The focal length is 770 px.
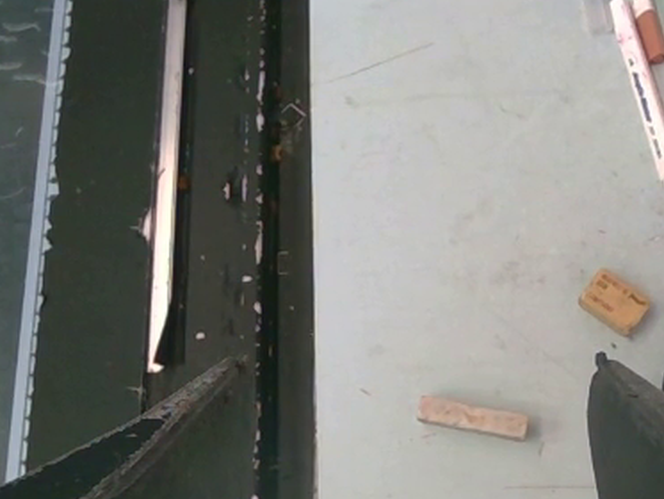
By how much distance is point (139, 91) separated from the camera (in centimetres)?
46.8

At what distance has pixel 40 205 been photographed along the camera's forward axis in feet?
1.481

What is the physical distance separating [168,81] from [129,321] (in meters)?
0.145

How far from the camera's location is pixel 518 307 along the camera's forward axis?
0.401m

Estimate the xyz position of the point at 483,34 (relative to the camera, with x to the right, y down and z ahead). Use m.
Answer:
(0.091, -0.128, 0.459)

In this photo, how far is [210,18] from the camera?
483 millimetres

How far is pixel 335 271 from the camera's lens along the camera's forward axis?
1.385ft

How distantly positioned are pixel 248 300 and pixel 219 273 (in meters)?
0.022

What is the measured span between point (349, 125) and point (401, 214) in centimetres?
6.3

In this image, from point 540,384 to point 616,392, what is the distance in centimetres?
27.7

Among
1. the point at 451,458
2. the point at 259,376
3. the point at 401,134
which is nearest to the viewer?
the point at 451,458

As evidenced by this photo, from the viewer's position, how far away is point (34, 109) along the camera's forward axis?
47.3cm

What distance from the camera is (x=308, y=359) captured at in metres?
0.408

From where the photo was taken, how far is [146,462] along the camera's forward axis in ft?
0.315

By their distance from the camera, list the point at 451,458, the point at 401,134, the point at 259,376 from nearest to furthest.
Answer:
the point at 451,458 < the point at 259,376 < the point at 401,134

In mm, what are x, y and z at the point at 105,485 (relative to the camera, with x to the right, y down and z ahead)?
(-25, 27, 89)

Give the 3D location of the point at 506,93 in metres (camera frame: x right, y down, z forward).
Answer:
(0.102, -0.091, 0.444)

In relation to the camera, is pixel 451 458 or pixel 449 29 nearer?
pixel 451 458

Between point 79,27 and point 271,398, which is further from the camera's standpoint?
point 79,27

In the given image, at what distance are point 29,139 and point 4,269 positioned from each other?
7.8 cm

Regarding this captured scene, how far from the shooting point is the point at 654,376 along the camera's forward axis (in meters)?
0.380

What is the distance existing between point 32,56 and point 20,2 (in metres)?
0.040
